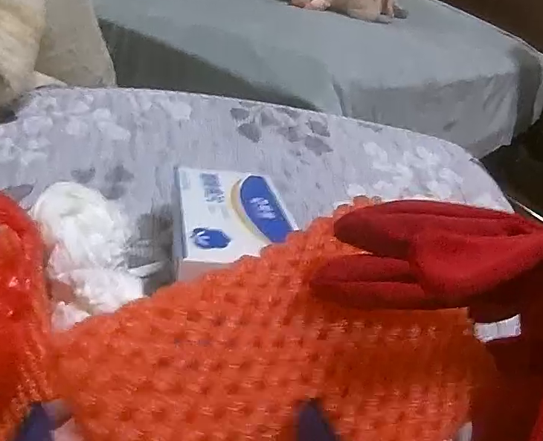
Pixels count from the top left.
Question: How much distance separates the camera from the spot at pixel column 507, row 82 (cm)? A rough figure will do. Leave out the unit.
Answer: 133

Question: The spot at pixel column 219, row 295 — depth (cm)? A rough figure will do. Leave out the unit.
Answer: 13

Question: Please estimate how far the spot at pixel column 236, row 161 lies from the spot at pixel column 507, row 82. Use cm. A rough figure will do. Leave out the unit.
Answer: 137

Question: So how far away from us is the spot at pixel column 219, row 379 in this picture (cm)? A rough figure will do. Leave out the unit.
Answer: 11

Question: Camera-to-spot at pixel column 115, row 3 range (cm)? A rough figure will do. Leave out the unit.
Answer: 93

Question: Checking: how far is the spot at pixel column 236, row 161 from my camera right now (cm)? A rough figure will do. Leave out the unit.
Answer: 33

